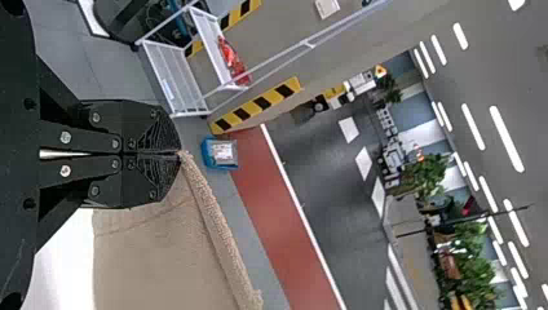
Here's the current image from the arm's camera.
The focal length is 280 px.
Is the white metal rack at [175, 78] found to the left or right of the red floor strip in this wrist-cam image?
left
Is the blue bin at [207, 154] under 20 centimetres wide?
no
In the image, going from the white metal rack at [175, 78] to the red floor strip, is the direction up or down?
down
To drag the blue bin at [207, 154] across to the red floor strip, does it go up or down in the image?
down
